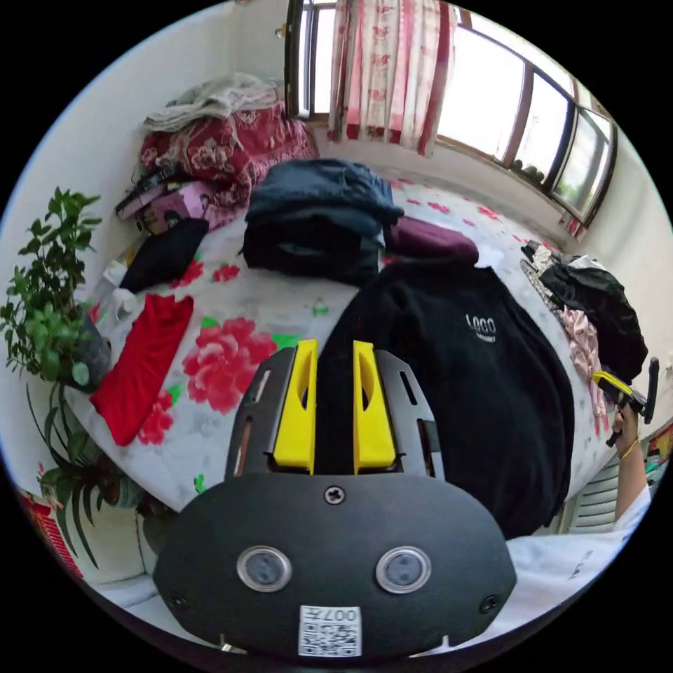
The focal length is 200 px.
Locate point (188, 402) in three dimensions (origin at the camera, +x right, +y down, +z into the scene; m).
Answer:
(-0.314, 0.129, 0.328)

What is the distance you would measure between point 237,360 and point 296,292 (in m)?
0.225

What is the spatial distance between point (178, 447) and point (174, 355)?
0.217 metres

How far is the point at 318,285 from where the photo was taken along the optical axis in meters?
0.509

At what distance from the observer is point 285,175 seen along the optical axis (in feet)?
1.409

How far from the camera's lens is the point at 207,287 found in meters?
0.499

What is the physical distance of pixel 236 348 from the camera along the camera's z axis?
40.0 centimetres

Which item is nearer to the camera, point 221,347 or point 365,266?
point 221,347

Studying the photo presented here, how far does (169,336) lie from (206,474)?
32.9 centimetres

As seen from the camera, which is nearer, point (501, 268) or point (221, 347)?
point (221, 347)

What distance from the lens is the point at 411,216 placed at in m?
0.816

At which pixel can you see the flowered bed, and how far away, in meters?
[231,336], 0.414 meters

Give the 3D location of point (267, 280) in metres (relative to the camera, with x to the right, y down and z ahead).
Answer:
(-0.198, -0.167, 0.513)

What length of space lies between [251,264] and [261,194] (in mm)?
194

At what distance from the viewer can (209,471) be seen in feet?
0.866

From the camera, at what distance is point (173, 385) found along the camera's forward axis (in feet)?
1.125

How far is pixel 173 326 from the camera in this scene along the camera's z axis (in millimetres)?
391
